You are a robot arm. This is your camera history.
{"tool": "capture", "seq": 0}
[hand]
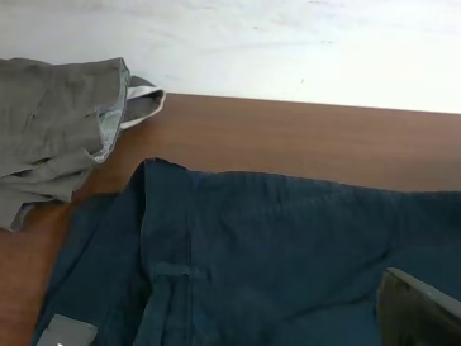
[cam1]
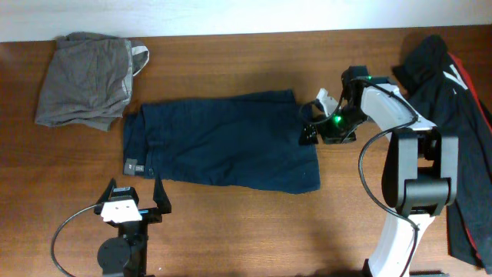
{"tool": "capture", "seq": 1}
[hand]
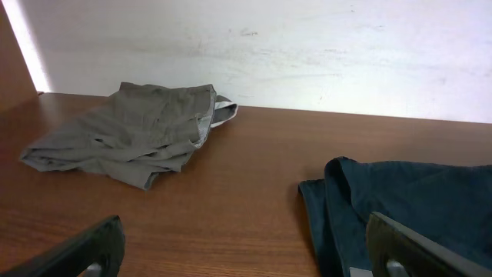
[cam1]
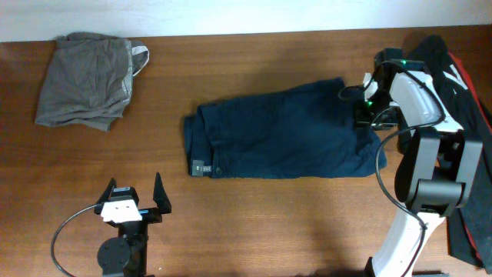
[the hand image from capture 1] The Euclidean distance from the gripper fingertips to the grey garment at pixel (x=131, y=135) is 37.2 centimeters.
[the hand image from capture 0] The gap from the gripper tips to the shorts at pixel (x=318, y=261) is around 26.8 centimeters.
